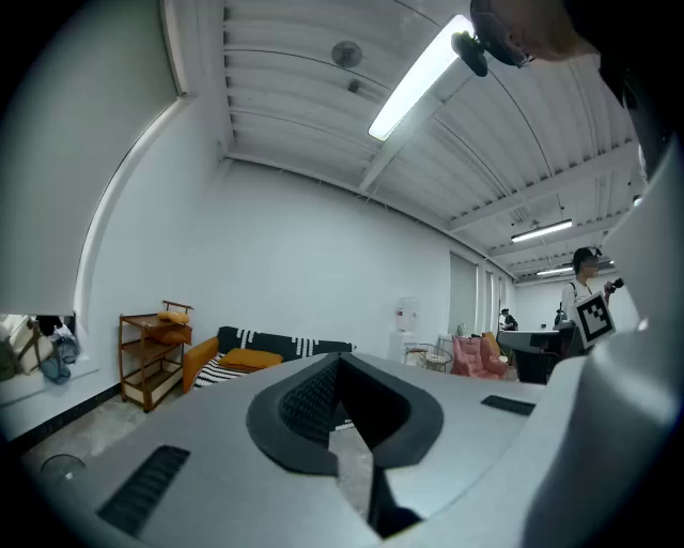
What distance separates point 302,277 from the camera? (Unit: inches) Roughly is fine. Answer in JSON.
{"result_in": 72}

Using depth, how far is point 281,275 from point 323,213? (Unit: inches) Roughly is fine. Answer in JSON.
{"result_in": 38}

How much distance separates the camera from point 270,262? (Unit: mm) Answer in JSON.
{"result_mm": 1726}

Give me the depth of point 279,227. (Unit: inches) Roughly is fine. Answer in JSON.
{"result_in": 72}

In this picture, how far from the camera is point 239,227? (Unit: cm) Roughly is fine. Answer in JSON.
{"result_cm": 166}

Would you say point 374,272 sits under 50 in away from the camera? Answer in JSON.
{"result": false}

